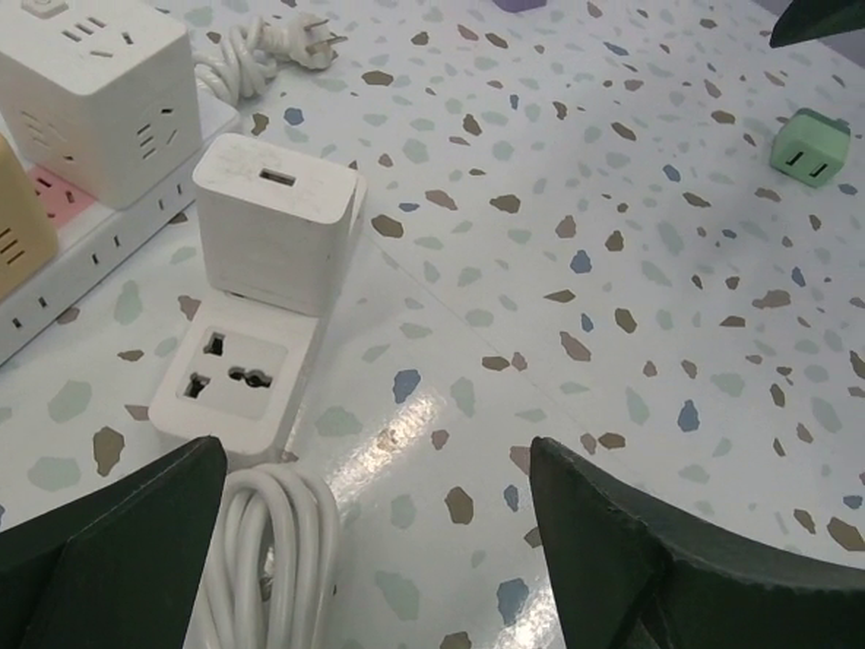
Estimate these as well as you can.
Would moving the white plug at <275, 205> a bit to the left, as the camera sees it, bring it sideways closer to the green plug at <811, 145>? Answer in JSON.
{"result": "no"}
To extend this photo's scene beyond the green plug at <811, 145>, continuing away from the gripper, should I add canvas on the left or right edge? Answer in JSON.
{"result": "right"}
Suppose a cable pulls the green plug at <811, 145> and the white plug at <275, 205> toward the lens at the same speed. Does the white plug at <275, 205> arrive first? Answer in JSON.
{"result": "yes"}
